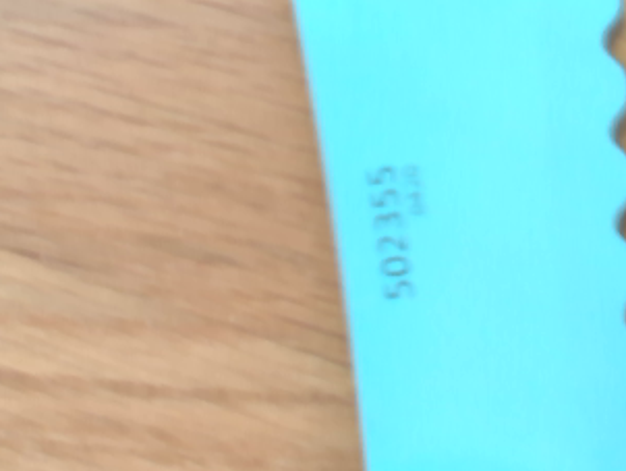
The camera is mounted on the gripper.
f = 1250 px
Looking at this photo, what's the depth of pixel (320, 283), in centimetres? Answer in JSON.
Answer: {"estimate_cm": 15.2}
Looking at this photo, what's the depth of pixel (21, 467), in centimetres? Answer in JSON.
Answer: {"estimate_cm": 14.9}
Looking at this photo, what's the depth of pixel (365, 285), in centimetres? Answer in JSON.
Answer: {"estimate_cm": 14.8}
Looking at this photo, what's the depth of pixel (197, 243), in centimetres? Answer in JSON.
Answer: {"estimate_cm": 15.0}
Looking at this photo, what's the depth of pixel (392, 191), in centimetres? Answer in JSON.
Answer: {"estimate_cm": 14.8}
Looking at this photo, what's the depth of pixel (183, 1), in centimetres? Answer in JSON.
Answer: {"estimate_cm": 14.8}
